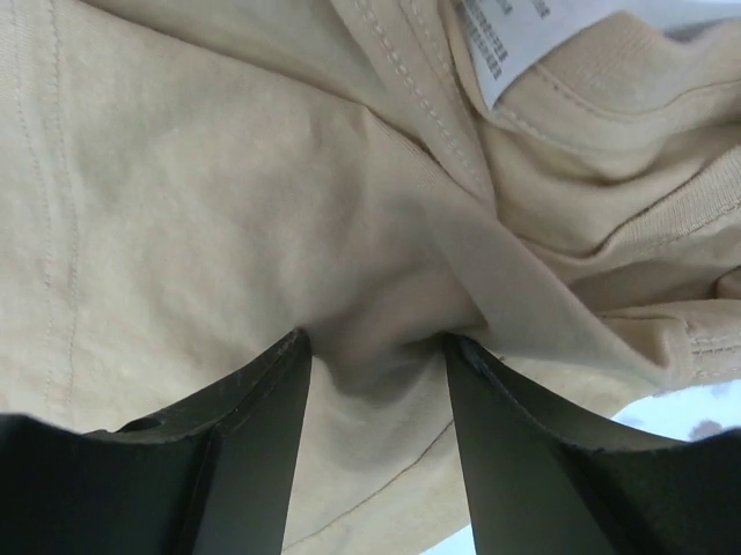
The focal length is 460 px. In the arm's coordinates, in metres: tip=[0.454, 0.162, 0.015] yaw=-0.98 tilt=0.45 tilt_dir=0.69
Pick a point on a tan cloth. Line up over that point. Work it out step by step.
Tan cloth: pixel (233, 172)
Going straight down, the gripper lands at: (375, 339)
Gap right in the image ≈ -0.040 m
Gap up in the image ≈ 0.053 m
Image right, in the arm's axes = (cos(yaw), sin(yaw)) = (cos(-0.98), sin(-0.98)) = (0.557, -0.830)
Image up, in the arm's axes = (-sin(yaw), cos(yaw)) = (0.830, 0.557)
Move = gap right × image right + gap up × image up = -0.040 × (0.557, -0.830) + 0.053 × (0.830, 0.557) = (0.022, 0.063) m
Goal = tip + move = (0.454, 0.162) + (0.022, 0.063) = (0.476, 0.225) m
Length of the move = √(0.022² + 0.063²) = 0.067 m
Lined up before moving (within 0.02 m)? 0.067 ≥ 0.02, so no
